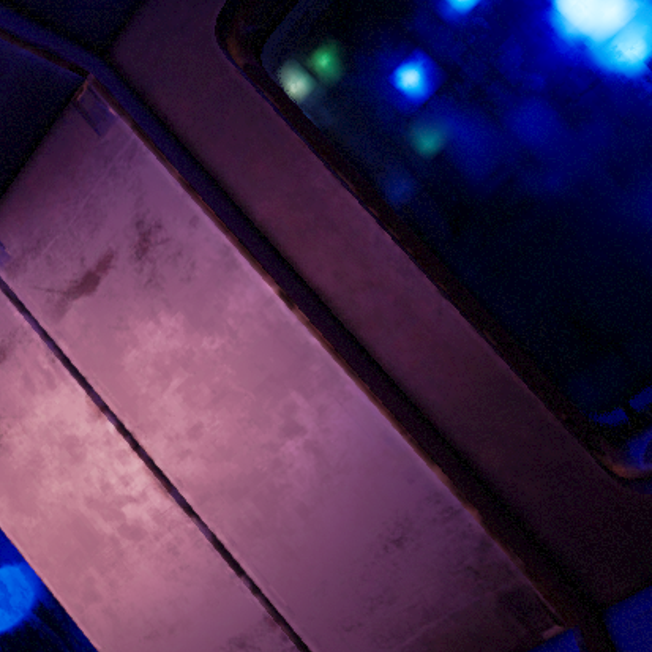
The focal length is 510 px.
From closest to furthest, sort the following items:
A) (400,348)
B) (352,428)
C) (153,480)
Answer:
(352,428), (400,348), (153,480)

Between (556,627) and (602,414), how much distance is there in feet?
1.31

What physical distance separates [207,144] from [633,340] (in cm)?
90

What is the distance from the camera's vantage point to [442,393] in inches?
36.4

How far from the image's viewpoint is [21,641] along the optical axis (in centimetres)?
169

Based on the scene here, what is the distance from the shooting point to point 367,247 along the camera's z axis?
0.90 meters

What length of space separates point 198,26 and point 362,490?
2.89ft

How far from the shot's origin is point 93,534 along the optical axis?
108cm

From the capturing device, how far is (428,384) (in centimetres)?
93

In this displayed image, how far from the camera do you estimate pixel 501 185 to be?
0.97 meters

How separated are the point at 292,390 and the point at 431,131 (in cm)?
58

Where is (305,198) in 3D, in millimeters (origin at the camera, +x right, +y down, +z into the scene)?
(-37, -238, 910)

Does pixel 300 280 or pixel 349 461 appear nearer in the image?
pixel 349 461

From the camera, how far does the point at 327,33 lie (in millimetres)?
994

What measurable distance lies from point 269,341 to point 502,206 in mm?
533

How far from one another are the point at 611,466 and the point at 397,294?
50 centimetres

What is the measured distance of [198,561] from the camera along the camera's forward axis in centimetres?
102

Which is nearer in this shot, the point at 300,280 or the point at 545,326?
the point at 300,280

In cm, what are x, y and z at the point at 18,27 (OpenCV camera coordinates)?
(-48, -47, 76)

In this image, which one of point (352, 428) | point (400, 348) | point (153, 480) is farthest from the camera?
point (153, 480)

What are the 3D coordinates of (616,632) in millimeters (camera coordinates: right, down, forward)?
(490, 510, 899)

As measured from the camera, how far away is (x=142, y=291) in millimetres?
913

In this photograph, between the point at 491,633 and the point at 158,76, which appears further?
the point at 158,76
